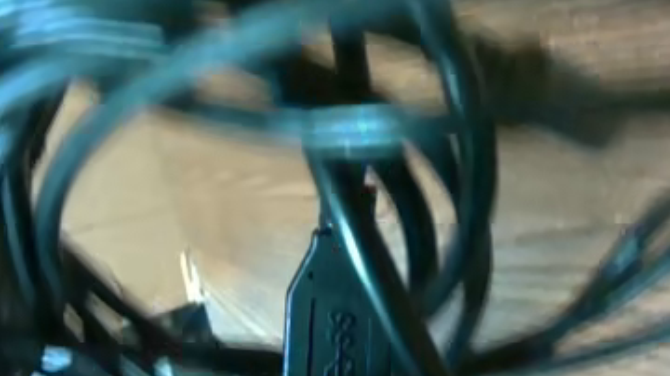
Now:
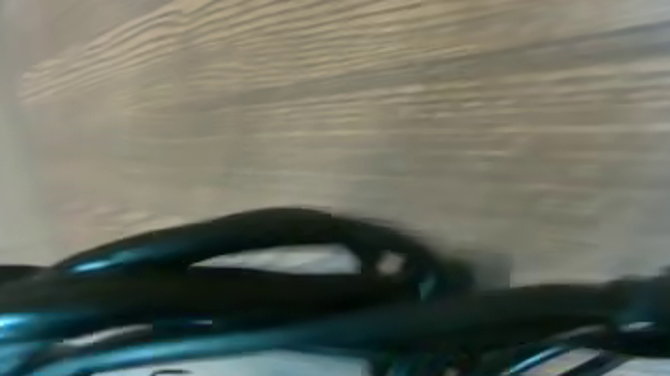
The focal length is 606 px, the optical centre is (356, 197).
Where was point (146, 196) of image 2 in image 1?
[267, 162]
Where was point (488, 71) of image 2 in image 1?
[644, 19]
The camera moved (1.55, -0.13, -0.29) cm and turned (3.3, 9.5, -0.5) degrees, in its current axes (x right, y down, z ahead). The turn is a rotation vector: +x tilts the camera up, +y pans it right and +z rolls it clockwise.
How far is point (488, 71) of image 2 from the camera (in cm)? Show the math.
Same point in image 1: (644, 19)
Lens distortion: small
Corrected for the turn = (644, 19) rotated by (-3.3, -9.5, 0.5) degrees = (527, 68)
Disparity in x = 527 - 488 = 39 px
Pixels from centre = 527 - 356 = 171 px
Depth = (focal length * move right - pixels from centre * move ahead) / disparity = (606 * 1.55 - 171 * (-0.29)) / 39 = (939.3 - (-49.59)) / 39 = 988.89 / 39 = 25.4 cm
